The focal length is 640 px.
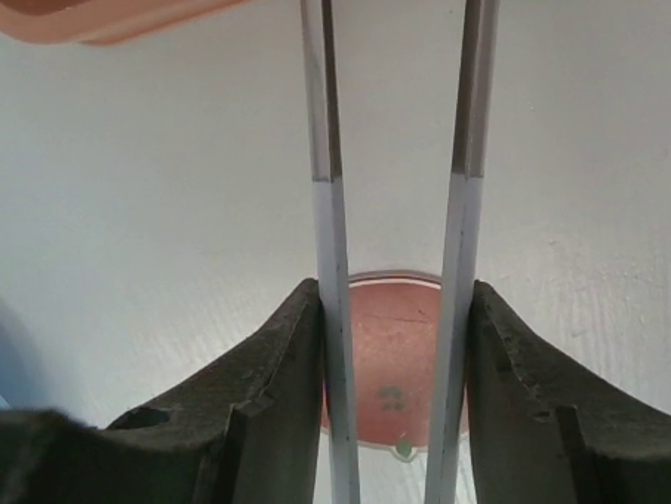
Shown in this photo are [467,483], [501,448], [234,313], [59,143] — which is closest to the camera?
[501,448]

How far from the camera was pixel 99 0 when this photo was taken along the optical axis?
16.4 centimetres

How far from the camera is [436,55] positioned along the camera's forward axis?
7.64 inches

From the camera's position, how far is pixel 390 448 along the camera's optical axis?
265 mm

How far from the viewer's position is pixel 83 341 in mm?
258

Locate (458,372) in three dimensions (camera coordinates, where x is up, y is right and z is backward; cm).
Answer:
(-2.6, 2.7, -13.9)

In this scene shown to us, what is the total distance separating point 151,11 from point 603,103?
136 mm

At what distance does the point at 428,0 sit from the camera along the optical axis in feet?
0.615

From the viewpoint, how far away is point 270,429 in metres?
0.080

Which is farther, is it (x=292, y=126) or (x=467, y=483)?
(x=467, y=483)

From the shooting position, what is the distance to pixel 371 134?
208 mm

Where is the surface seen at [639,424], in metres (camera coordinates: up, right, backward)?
(-0.019, 0.034, -0.069)

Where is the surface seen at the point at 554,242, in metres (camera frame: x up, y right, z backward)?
(0.003, 0.077, -0.217)

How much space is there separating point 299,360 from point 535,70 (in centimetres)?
13.5

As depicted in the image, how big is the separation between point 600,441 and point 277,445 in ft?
0.134

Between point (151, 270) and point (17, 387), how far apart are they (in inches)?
3.23

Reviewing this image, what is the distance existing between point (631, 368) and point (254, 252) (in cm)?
15.0

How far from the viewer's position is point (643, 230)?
21.1 cm

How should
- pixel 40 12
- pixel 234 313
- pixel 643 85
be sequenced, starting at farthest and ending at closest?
pixel 234 313, pixel 643 85, pixel 40 12

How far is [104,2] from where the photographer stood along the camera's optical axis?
0.164m

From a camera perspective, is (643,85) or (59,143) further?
(59,143)

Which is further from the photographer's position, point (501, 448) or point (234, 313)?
point (234, 313)

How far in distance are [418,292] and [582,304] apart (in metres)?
0.061
